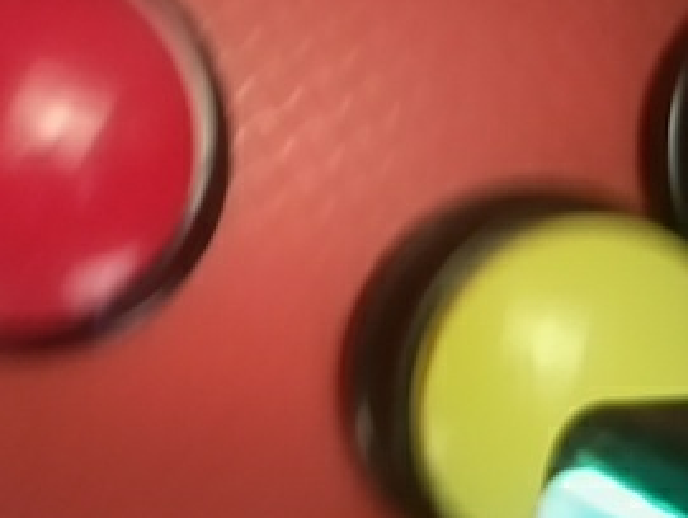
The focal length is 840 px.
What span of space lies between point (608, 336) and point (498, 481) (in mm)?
35

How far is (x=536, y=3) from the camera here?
7.86 inches

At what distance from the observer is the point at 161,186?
0.503 feet

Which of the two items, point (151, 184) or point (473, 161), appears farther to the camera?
point (473, 161)

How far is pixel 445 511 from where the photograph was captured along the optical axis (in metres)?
0.169

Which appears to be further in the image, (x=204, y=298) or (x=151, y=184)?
(x=204, y=298)

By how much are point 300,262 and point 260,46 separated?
0.049 meters

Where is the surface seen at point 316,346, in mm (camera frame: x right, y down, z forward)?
(-6, 20, 190)

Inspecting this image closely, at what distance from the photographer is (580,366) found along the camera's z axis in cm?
16.6

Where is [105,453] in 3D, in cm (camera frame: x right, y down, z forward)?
(-5.2, 4.3, 18.1)

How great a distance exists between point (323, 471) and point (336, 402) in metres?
0.016

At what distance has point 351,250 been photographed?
0.627ft

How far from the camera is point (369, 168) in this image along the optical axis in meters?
0.192

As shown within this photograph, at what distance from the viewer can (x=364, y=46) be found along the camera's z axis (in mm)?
191

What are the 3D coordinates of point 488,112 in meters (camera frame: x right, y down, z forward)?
(0.034, -0.034, 0.197)

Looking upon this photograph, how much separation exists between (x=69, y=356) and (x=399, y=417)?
0.236 feet

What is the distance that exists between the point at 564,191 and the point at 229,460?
0.094 metres

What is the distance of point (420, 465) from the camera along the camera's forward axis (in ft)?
0.554

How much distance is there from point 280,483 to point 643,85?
0.127 m

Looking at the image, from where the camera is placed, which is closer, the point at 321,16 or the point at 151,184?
the point at 151,184

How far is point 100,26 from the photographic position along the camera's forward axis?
0.146m
